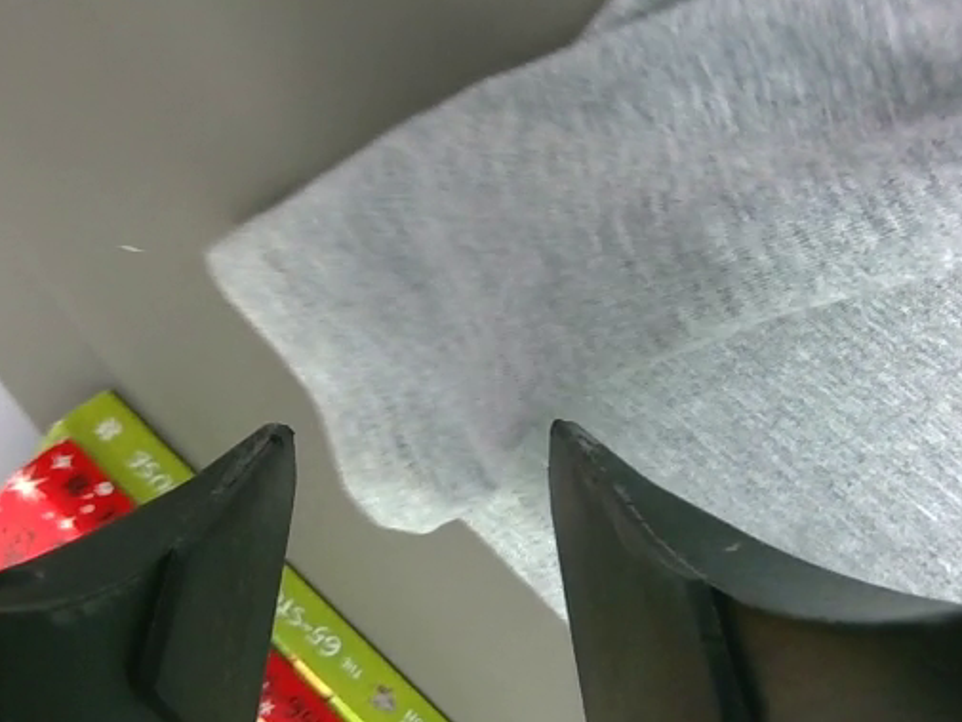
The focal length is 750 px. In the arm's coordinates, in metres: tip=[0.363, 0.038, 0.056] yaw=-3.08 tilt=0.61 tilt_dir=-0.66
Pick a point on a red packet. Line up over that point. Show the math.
Red packet: at (58, 498)
Where the gripper would land: (495, 358)
Offset right in the picture ≈ -0.119 m
Offset up in the picture ≈ -0.054 m
Picture right, in the arm's axes = (cos(yaw), sin(yaw)) = (cos(-3.08), sin(-3.08)) = (-0.998, -0.062)
Picture up, in the arm's axes = (-sin(yaw), cos(yaw)) = (0.062, -0.998)
Move = offset right · picture right + offset up · picture up = -0.119 · (-0.998, -0.062) + (-0.054) · (0.062, -0.998) = (0.115, 0.061) m
Goal = tip + move = (0.363, 0.038) + (0.115, 0.061) = (0.478, 0.099) m
Distance to move = √(0.115² + 0.061²) = 0.130 m
Lined up before moving (within 0.02 m)? 0.130 ≥ 0.02, so no
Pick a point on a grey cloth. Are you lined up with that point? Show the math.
Grey cloth: at (711, 239)
Where the gripper would land: (495, 358)
Offset right in the picture ≈ 0.044 m
Offset up in the picture ≈ 0.037 m
Picture right, in the arm's axes = (cos(yaw), sin(yaw)) = (cos(-3.08), sin(-3.08)) = (-0.998, -0.062)
Picture up, in the arm's axes = (-sin(yaw), cos(yaw)) = (0.062, -0.998)
Move = offset right · picture right + offset up · picture up = 0.044 · (-0.998, -0.062) + 0.037 · (0.062, -0.998) = (-0.042, -0.040) m
Goal = tip + move = (0.363, 0.038) + (-0.042, -0.040) = (0.321, -0.002) m
Distance to move = √((-0.042)² + (-0.040)²) = 0.058 m
Lined up (within 0.02 m)? 0.058 ≥ 0.02, so no
